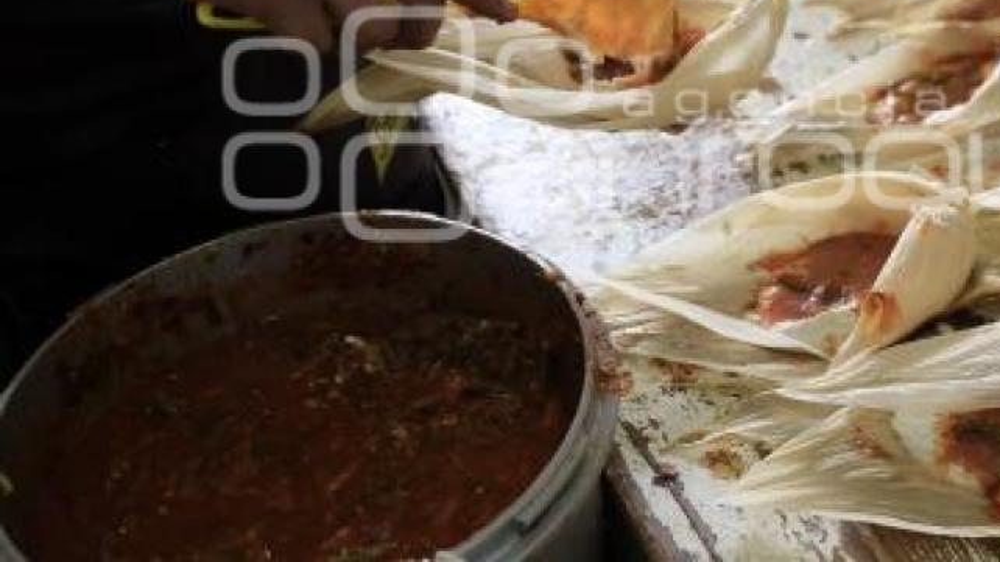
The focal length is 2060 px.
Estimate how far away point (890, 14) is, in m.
1.182
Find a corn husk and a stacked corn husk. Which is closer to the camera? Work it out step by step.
Corn husk: at (992, 375), depth ≈ 87.0 cm
Stacked corn husk: at (552, 63), depth ≈ 98.9 cm
Depths: 87.0 < 98.9
Answer: corn husk
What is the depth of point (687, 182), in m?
1.051
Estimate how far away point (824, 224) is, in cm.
97.9
